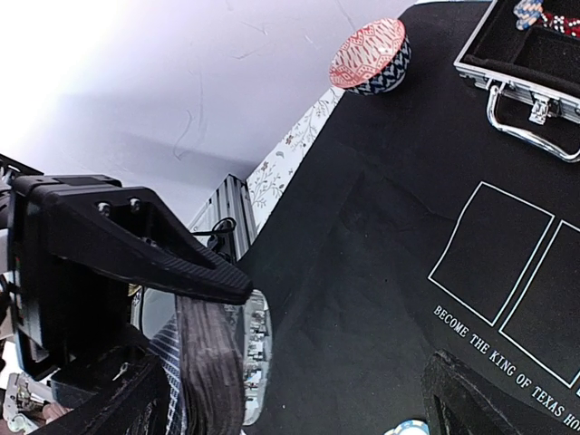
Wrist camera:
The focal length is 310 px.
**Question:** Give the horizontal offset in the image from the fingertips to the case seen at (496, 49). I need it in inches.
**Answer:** 7.9 in to the right

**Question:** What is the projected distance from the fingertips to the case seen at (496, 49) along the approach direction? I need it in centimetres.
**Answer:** 21.3 cm

